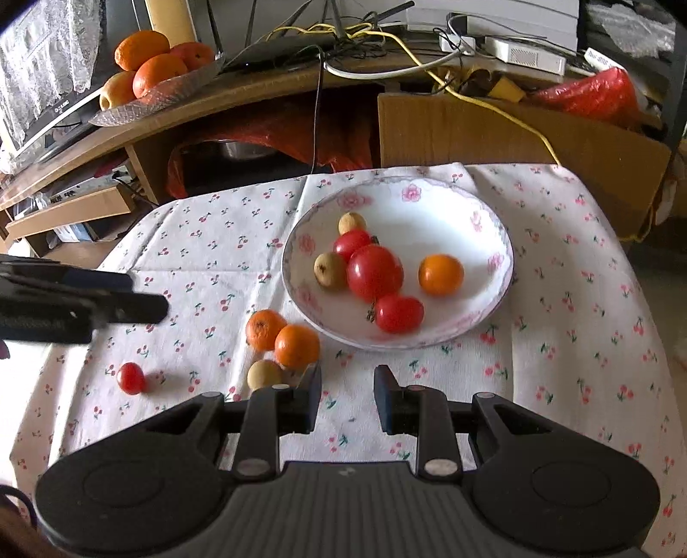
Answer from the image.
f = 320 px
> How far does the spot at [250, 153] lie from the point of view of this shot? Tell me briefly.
0.482m from the camera.
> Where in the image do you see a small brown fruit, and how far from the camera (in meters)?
[264, 374], 0.206m
